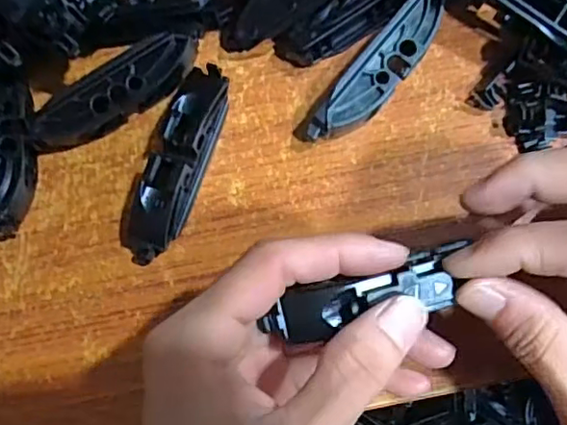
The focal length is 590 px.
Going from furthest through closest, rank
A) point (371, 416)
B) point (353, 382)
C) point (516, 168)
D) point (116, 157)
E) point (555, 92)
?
point (371, 416) > point (116, 157) > point (555, 92) > point (516, 168) > point (353, 382)

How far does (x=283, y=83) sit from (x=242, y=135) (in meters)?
0.03

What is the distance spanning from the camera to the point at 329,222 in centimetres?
24.0

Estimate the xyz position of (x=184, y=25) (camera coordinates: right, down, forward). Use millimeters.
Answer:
(-40, -77, 259)

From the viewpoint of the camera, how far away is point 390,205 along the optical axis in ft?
0.78

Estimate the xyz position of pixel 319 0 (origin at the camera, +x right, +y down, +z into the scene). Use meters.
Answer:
(0.014, -0.082, 0.239)

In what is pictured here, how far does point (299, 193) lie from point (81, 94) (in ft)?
0.31

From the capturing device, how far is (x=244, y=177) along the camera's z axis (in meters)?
0.25

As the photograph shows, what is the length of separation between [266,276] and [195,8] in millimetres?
139

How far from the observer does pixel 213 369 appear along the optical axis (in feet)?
0.51

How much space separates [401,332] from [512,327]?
32 millimetres

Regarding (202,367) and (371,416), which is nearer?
(202,367)

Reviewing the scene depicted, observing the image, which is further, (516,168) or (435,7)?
(435,7)

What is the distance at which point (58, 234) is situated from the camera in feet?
0.83

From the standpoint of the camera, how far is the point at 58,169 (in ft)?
0.85

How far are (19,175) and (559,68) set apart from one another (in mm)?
216

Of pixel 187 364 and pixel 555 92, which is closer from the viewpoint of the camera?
pixel 187 364

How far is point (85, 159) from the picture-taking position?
259 mm

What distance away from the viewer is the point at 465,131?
0.793ft

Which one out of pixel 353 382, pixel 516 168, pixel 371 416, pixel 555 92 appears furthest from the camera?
pixel 371 416

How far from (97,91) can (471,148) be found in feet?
0.50

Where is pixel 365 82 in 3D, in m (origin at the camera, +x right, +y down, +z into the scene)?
(0.033, -0.051, 0.236)

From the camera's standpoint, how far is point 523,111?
0.23m
